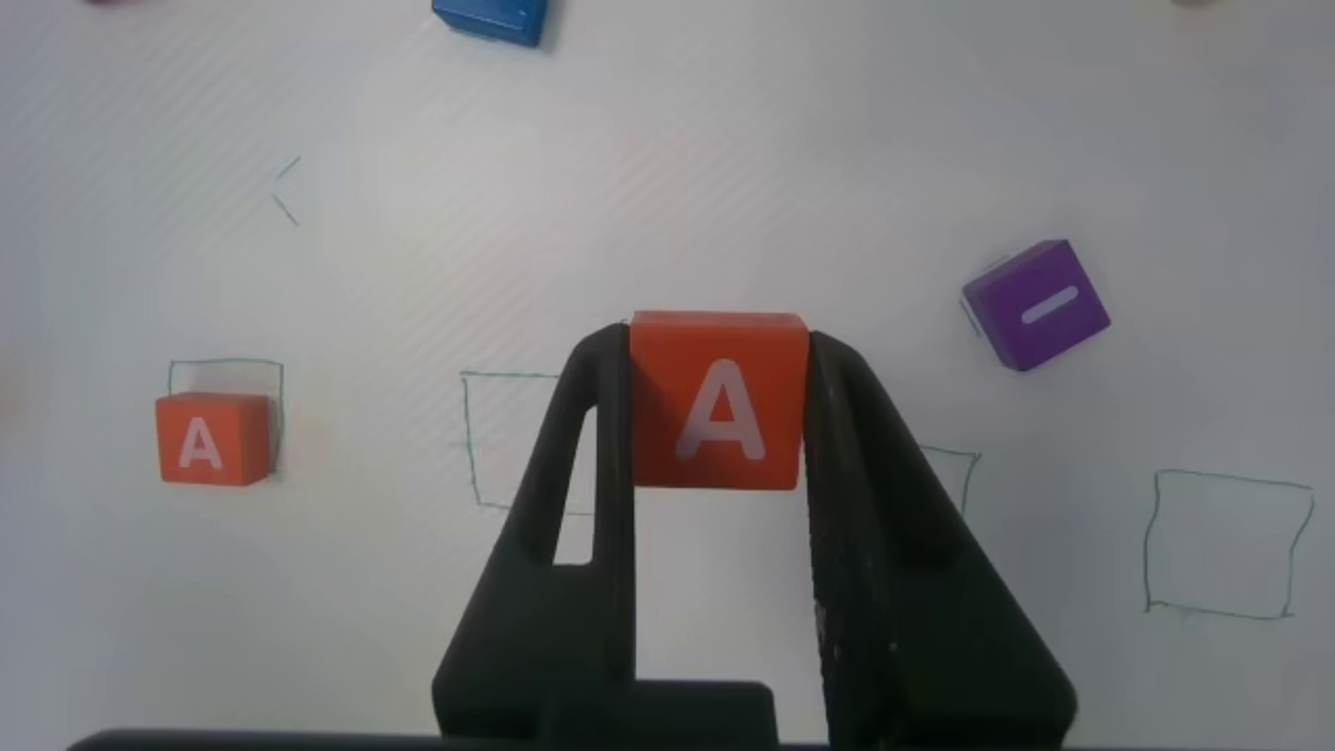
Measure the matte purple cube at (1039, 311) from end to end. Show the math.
True span ≈ 3.2 cm
Edge pixels: (1011, 260), (1061, 351)
Apparent span = √((1061 − 1011)² + (351 − 260)²) = 104 px
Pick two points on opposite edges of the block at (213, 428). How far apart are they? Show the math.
True span ≈ 3.1 cm
Edge pixels: (213, 393), (213, 482)
Apparent span = 482 − 393 = 89 px
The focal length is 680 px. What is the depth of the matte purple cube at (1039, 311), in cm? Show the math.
Distance from the camera = focal length × true span / apparent span = 680 × 3.2 / 104 = 20.9 cm
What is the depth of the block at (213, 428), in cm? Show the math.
Distance from the camera = focal length × true span / apparent span = 680 × 3.1 / 89 = 23.7 cm
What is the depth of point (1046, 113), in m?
0.206
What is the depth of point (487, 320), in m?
0.229
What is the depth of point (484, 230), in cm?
22.4
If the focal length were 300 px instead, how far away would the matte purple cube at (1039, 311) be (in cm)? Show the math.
Distance from the camera = focal length × true span / apparent span = 300 × 3.2 / 104 = 9.2 cm
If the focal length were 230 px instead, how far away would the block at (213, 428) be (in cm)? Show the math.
Distance from the camera = focal length × true span / apparent span = 230 × 3.1 / 89 = 8.0 cm
